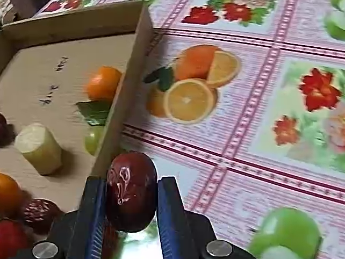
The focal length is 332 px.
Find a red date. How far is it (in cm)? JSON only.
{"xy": [130, 192], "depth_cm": 11.0}
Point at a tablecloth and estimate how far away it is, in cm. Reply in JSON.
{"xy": [334, 118], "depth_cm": 19.9}
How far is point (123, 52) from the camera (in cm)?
33.6
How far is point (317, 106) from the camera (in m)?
0.21
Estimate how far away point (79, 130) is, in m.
0.28
